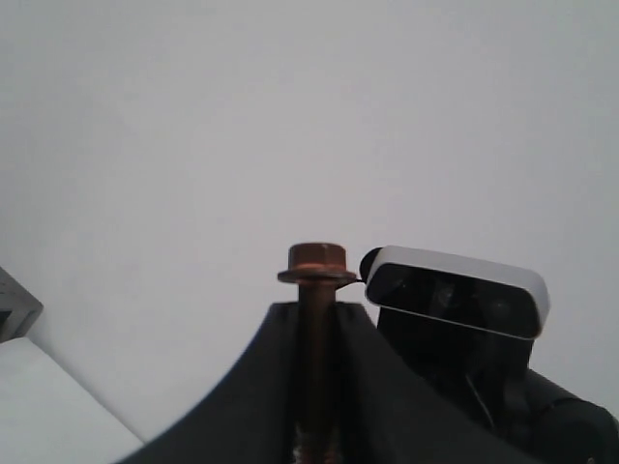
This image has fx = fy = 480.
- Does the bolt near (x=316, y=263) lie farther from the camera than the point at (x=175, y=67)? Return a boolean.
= False
